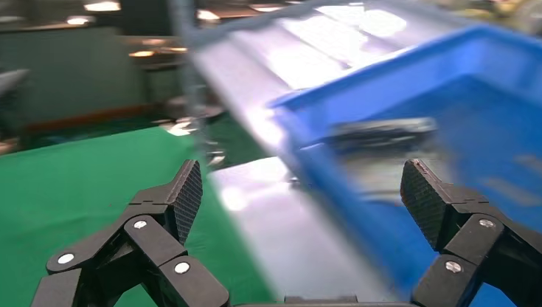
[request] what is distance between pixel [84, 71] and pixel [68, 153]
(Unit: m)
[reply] 1.722
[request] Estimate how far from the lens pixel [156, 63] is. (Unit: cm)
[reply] 216.1
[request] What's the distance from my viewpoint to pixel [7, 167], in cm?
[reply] 73.5
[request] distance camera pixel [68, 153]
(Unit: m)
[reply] 0.793
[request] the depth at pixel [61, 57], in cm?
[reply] 212.9
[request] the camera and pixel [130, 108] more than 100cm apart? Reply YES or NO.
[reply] YES.
